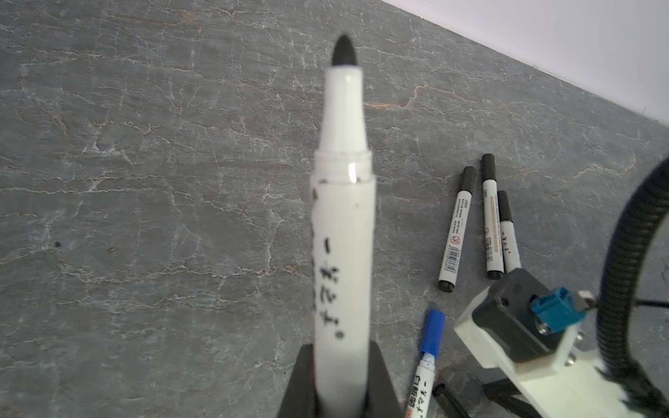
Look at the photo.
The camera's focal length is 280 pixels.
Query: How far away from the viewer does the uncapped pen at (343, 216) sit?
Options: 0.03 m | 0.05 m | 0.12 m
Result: 0.05 m
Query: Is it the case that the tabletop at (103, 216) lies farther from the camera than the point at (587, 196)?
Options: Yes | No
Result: No
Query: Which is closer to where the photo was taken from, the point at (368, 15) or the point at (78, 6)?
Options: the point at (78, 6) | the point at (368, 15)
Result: the point at (78, 6)
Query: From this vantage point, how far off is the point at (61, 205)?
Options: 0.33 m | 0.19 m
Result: 0.19 m
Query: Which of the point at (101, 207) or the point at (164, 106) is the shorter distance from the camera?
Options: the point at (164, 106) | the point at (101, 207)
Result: the point at (101, 207)
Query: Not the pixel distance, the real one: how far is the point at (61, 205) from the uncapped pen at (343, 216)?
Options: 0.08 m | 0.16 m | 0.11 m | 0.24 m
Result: 0.24 m
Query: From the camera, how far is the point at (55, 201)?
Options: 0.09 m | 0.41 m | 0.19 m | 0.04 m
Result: 0.19 m
